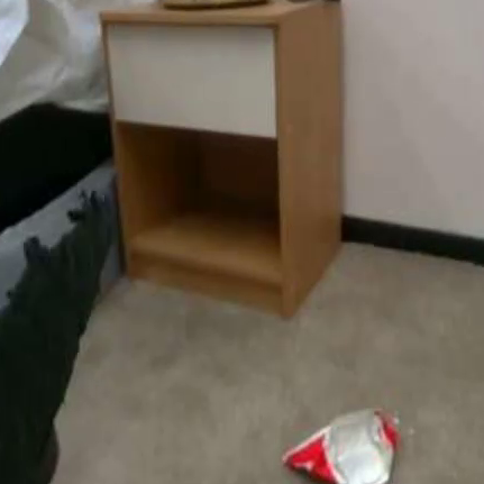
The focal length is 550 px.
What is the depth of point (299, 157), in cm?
105.8
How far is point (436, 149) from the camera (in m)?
1.202
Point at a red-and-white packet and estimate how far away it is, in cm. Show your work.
Pixel: (346, 453)
Edges: (316, 481), (396, 427)
Span in pixels = √((396 − 316)² + (481 − 427)²) = 97 px
True span ≈ 13.3 cm
Depth = focal length × true span ÷ span in pixels = 550 × 13.3 ÷ 97 = 75.4 cm
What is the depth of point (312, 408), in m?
0.866
